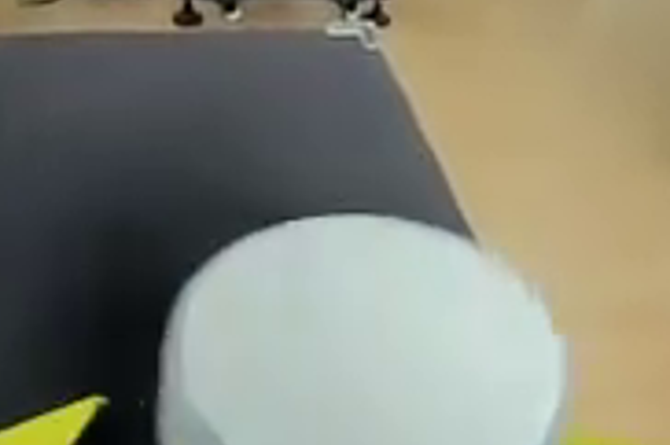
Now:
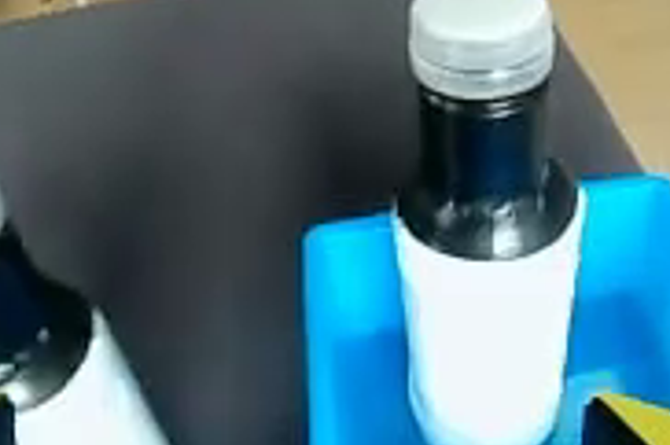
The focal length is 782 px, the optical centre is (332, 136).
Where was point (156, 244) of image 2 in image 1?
out of view
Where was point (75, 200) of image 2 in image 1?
out of view
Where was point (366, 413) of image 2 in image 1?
out of view
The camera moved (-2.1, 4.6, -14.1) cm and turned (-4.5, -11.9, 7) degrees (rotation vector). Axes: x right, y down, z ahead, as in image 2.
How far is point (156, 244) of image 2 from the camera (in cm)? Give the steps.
In image 1: out of view, so can't triangulate
Depth by eye ≈ 45.3 cm
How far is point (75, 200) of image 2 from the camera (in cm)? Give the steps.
In image 1: out of view, so can't triangulate
Depth by eye ≈ 49.4 cm
